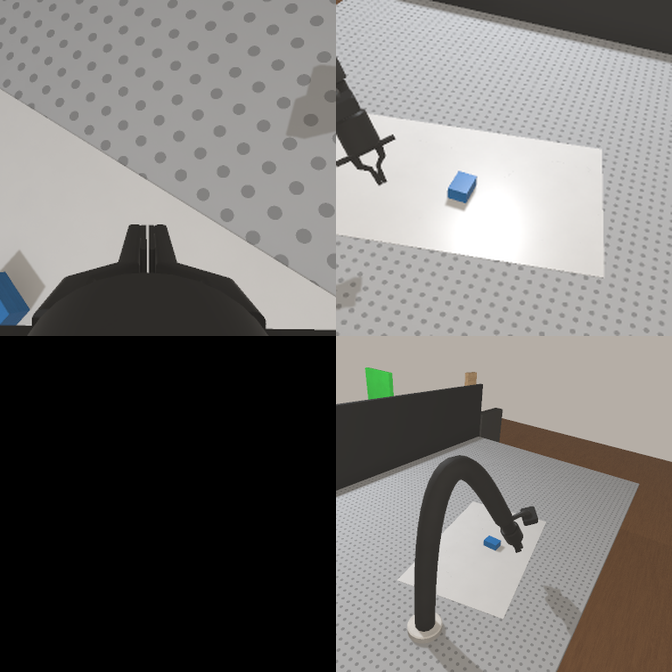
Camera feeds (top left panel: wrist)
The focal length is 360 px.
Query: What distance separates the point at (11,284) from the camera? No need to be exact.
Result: 11 inches
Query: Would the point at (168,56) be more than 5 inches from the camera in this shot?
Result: yes
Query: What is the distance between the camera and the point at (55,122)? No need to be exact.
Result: 12 inches
